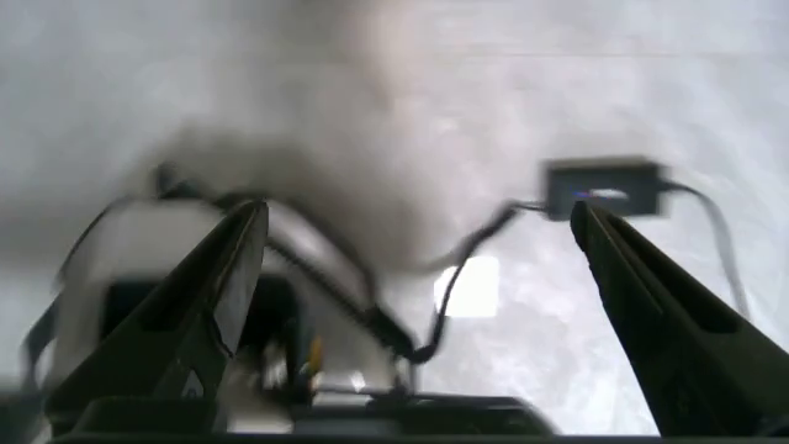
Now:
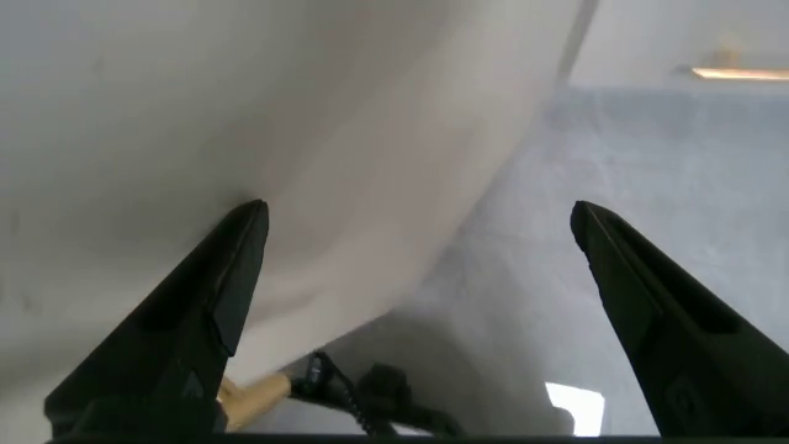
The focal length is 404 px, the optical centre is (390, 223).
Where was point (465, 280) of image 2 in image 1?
[303, 106]
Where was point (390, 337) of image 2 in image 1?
[244, 173]
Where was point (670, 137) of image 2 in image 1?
out of view
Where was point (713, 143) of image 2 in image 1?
out of view
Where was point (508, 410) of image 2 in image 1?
[359, 211]
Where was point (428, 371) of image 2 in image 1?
[285, 195]
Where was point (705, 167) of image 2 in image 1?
out of view
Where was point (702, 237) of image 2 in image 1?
[492, 33]
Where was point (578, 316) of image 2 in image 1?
[403, 118]
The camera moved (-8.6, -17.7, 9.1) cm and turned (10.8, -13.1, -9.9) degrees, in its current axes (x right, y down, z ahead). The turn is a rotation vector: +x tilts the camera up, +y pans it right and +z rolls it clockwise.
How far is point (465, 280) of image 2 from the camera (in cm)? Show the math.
Match in image 1: (303, 106)
Lens distortion: small
Corrected for the turn = (303, 106) rotated by (-10.8, 13.1, 9.9) degrees = (412, 182)
Shift in y = 182 - 280 = -98 px
Pixels from centre = 182 - 223 = -41 px
Depth = (focal length * move down - pixels from centre * move ahead) / shift = (404 * (-17.7) - (-41) * 9.1) / (-98) = (-7150.8 - (-373.1)) / (-98) = -6777.7 / (-98) = 69.2 cm
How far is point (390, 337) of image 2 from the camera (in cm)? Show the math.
Match in image 1: (244, 173)
Lens distortion: small
Corrected for the turn = (244, 173) rotated by (-10.8, 13.1, 9.9) degrees = (346, 235)
Shift in y = 235 - 337 = -102 px
Pixels from centre = 235 - 223 = 12 px
Depth = (focal length * move down - pixels from centre * move ahead) / shift = (404 * (-17.7) - 12 * 9.1) / (-102) = (-7150.8 - 109.2) / (-102) = -7260 / (-102) = 71.2 cm
